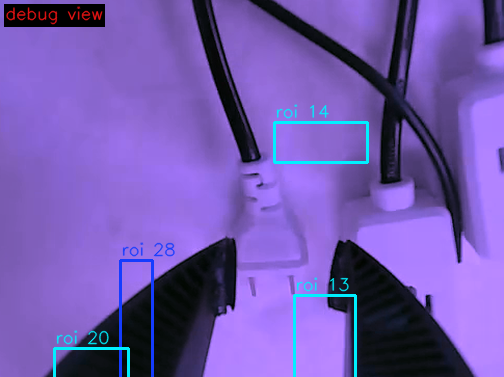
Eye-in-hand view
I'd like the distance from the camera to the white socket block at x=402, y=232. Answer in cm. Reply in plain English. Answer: Looks like 12.9 cm.
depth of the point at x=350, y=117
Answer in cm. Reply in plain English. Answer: Its depth is about 13.4 cm.
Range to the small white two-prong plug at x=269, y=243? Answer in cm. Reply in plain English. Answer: It's roughly 14.5 cm from the lens.
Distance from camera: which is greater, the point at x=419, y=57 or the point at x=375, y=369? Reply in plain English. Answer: The point at x=419, y=57 is the farther one.
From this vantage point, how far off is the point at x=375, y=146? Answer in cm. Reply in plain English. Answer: Depth: 13.7 cm.
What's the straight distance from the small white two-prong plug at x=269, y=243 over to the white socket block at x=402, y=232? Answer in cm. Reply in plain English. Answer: Roughly 3.9 cm.
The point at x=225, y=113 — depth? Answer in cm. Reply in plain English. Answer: The point at x=225, y=113 sits about 12.6 cm away.
